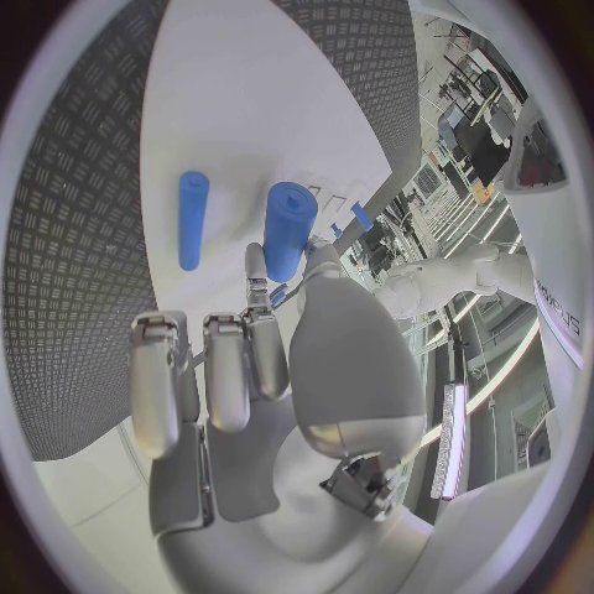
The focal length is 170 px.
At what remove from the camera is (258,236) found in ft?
0.51

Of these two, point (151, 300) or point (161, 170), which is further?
point (151, 300)

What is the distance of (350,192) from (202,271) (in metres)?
0.21

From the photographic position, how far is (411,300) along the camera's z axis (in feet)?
1.07

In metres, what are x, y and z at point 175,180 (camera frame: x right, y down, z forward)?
(-0.058, -0.046, 0.063)

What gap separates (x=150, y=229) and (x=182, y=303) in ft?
0.30

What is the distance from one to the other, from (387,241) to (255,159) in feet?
5.69

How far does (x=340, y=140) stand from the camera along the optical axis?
11.7 cm

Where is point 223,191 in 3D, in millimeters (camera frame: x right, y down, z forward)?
(-42, -52, 90)

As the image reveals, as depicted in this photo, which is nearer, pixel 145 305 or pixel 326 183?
pixel 145 305

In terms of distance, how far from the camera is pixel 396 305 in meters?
0.34

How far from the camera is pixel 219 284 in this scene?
0.17 metres

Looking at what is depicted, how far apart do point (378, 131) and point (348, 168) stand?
0.173ft

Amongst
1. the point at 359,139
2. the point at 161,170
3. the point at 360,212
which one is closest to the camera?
the point at 161,170

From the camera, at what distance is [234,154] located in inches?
2.97

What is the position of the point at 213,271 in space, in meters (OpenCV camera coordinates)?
(-0.074, -0.019, 0.149)

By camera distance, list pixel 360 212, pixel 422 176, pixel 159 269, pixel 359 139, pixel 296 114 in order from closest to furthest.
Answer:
pixel 296 114, pixel 159 269, pixel 359 139, pixel 360 212, pixel 422 176

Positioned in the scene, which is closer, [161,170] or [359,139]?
[161,170]

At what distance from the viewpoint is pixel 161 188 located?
0.200 feet

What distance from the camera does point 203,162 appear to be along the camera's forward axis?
67 mm

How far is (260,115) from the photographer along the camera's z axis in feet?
0.22

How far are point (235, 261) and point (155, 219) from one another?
0.10 meters

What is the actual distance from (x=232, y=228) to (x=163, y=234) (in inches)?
2.06
